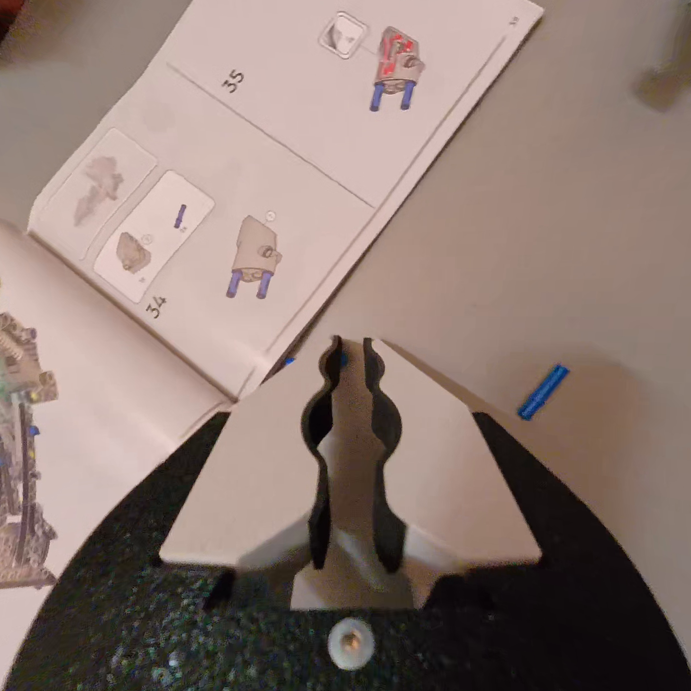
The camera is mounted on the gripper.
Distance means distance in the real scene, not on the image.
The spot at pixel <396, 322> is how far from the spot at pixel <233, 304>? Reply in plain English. My estimate is 6.7 cm.
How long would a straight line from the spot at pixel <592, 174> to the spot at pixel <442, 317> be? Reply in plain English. That's roughly 7.8 cm.
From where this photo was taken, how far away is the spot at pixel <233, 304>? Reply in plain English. Close to 16.1 cm.
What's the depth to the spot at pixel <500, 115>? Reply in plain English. Roughly 16.0 cm from the viewpoint.
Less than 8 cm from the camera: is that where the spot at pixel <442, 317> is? no
